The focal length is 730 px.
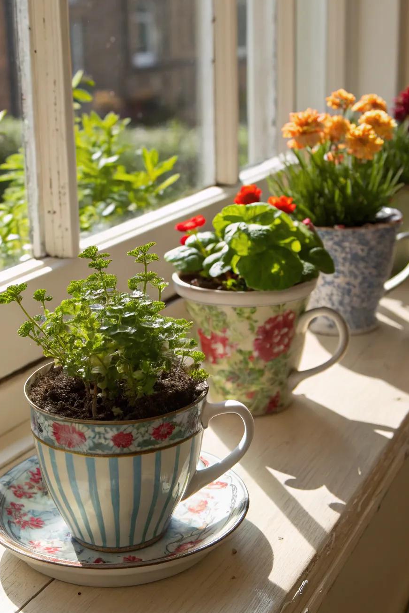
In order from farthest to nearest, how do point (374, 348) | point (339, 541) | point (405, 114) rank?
1. point (405, 114)
2. point (374, 348)
3. point (339, 541)

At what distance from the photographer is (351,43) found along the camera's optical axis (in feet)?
5.40

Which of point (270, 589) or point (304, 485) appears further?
point (304, 485)

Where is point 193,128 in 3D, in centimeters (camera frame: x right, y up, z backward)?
(-2, 30, -123)

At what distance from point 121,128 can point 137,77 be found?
0.37ft

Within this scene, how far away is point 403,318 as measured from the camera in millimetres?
1164

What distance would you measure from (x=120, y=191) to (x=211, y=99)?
0.74 feet

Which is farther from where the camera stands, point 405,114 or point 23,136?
point 405,114

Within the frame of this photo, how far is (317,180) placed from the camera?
3.49ft

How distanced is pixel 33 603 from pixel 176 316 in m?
0.58

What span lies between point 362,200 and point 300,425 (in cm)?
38

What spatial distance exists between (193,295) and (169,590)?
335 millimetres

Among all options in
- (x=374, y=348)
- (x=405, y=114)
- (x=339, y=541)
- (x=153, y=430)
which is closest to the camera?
(x=153, y=430)

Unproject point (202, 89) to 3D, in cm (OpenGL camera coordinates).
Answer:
(0, 36, -120)

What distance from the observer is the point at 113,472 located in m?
0.52

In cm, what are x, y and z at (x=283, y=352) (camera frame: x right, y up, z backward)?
(9, -5, -82)

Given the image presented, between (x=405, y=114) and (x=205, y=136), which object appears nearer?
(x=205, y=136)

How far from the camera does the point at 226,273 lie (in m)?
0.84

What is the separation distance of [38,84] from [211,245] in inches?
10.3

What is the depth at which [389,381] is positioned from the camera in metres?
0.94

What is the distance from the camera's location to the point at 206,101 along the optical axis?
1.20 meters

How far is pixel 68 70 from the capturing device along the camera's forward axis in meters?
0.81

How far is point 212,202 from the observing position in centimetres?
116
